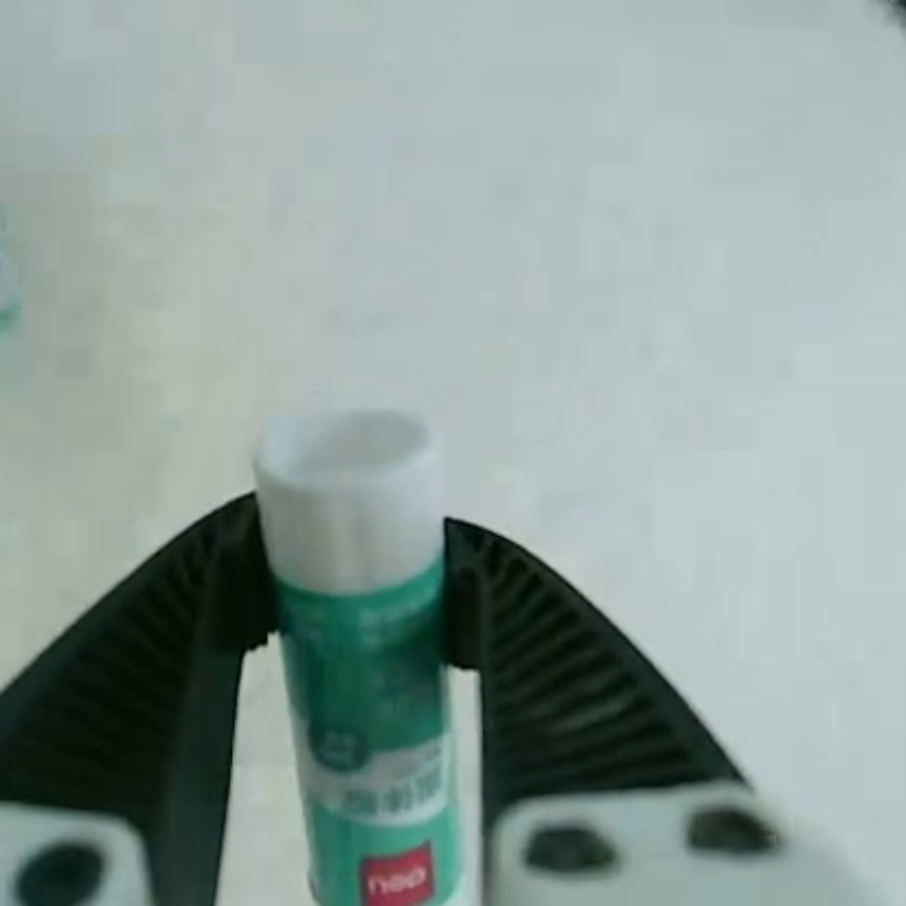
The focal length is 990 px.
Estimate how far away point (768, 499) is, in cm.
33.5
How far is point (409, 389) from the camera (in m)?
0.298
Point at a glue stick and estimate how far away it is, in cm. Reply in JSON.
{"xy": [345, 479], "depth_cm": 11.2}
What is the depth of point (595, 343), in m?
0.322
